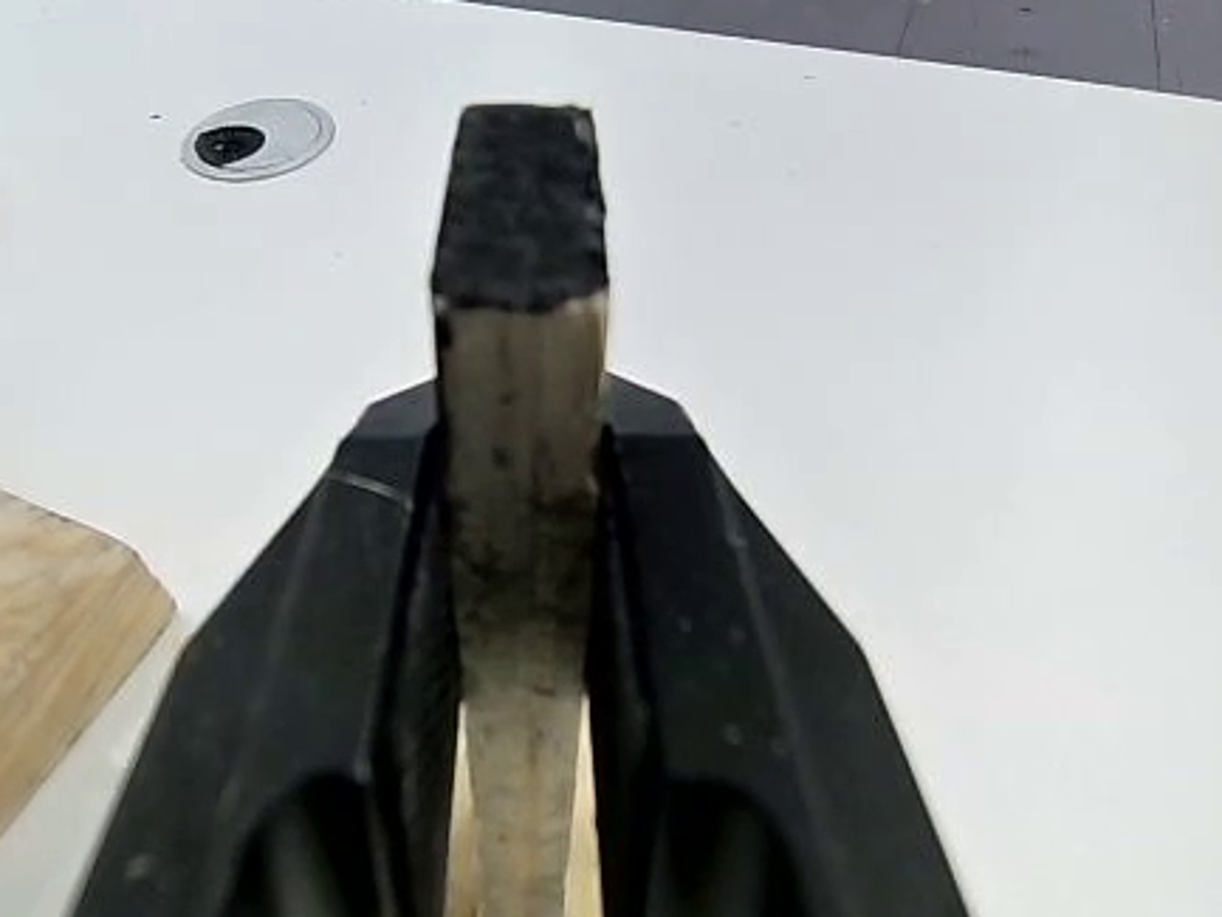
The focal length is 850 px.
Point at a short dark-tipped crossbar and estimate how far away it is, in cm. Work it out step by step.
Location: (523, 407)
Edge pixels: (452, 537), (594, 537)
Apparent size = 594 - 452 = 142 px
Actual size: about 1.2 cm
Depth = focal length * actual size / apparent size = 850 * 1.2 / 142 = 7.2 cm
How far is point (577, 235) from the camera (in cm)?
6.7
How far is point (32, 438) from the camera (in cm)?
22.5
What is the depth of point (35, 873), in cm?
14.9
